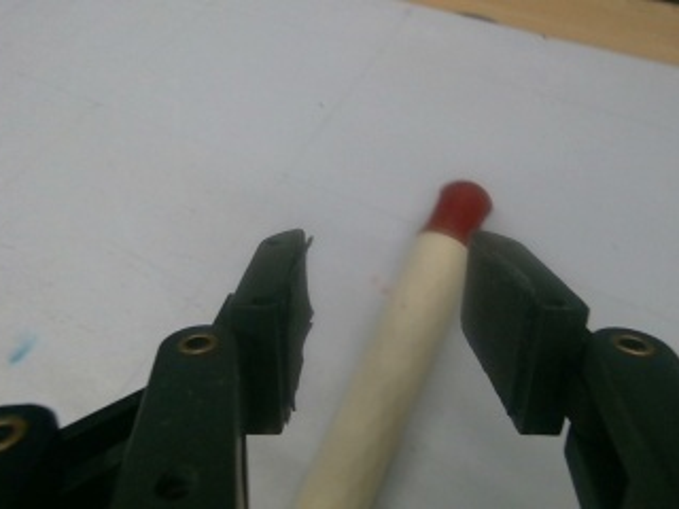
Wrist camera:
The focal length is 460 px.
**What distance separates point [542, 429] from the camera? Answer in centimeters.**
That's 7.8 centimeters.

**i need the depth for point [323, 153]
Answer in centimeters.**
Estimated at 22.0 centimeters.

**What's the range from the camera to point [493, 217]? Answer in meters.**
Point [493, 217] sits about 0.194 meters away.

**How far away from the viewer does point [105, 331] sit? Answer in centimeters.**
Looks like 17.8 centimeters.

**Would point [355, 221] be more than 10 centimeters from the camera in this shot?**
Yep

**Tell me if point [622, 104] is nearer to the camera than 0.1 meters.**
Nope

